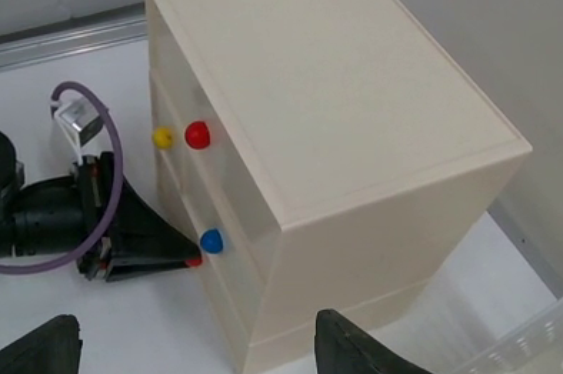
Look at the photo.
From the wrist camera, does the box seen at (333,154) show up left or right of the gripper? Right
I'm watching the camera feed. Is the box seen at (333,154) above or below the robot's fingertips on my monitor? Above
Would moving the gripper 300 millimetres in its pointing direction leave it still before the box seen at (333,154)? No
